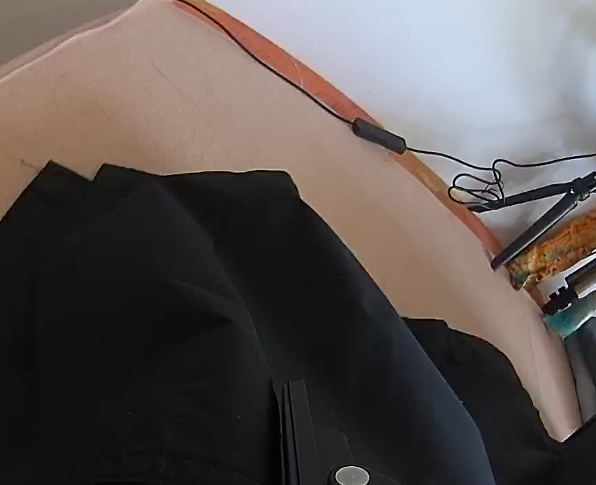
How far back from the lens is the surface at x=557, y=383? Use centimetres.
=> 52 cm.
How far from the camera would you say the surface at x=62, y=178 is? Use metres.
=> 0.21 m.
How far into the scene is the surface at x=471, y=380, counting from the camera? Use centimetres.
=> 32 cm.
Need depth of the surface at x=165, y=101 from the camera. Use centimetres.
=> 30 cm.
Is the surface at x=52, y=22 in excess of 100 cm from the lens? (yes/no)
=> No.
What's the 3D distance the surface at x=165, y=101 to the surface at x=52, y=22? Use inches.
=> 16 in.
